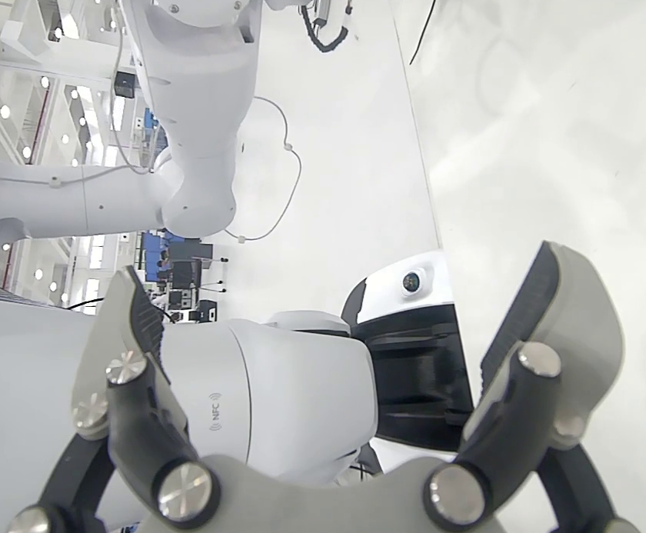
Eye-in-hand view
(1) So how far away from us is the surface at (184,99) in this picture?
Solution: 30.9 centimetres
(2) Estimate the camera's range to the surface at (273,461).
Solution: 41.5 centimetres
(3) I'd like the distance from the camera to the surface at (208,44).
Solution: 28.1 centimetres
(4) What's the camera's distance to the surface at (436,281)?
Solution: 78.6 centimetres
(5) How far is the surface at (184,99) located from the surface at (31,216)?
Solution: 25.2 centimetres
